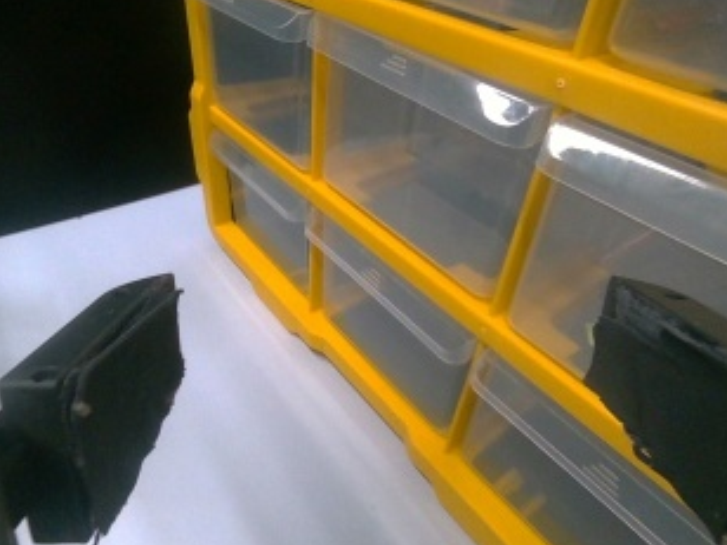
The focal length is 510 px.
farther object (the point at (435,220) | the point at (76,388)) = The point at (435,220)
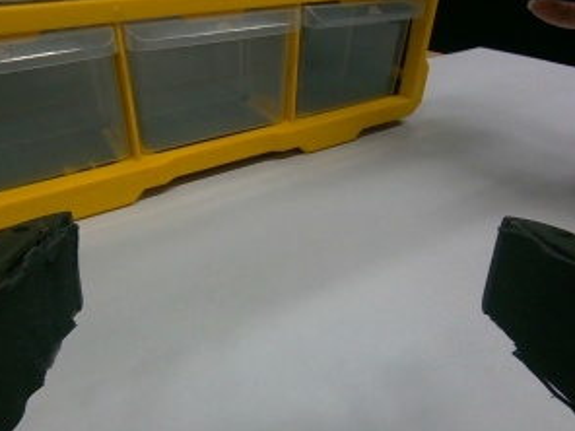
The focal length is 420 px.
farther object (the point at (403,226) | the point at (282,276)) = The point at (403,226)
